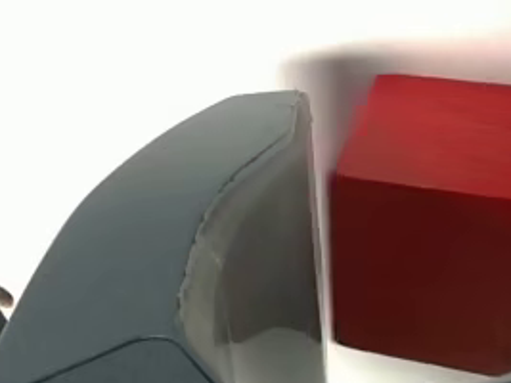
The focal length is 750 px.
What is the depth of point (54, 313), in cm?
8.0
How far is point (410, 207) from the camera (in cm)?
11.8
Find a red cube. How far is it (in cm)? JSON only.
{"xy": [460, 213], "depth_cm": 11.6}
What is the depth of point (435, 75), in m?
0.152
